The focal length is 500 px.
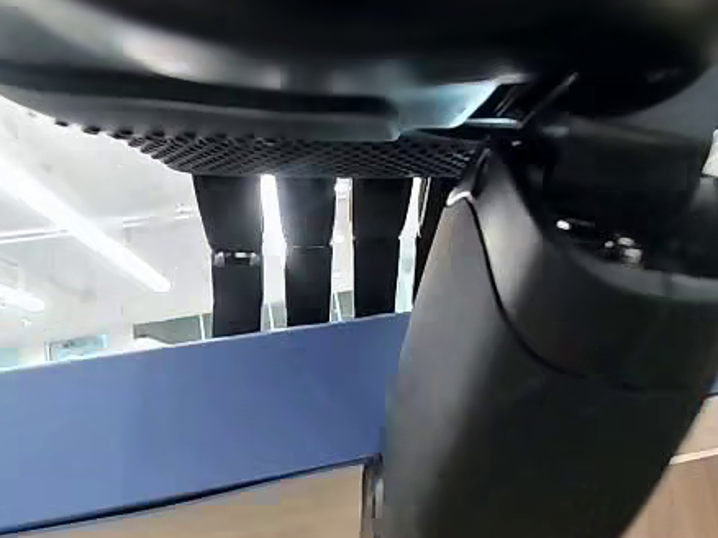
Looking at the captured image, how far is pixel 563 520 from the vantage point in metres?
0.071

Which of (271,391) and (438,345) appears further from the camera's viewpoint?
(271,391)

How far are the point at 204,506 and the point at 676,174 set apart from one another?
101 millimetres

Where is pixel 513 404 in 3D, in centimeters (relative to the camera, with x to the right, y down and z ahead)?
(2.0, 1.7, 6.3)

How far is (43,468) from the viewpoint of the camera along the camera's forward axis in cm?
9.8

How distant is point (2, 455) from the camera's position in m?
0.098

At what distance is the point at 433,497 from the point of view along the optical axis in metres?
0.074

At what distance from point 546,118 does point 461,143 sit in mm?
28

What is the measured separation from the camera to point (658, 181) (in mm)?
57

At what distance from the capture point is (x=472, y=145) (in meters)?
0.080

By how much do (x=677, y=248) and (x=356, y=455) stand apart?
0.069 m

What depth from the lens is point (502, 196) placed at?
0.060 metres

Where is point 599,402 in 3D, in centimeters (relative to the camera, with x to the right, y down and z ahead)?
(3.0, 1.6, 6.2)

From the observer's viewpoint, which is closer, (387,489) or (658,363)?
(658,363)

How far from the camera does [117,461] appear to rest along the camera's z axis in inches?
3.89

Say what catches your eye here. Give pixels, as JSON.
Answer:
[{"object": "folder", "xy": [122, 437]}]
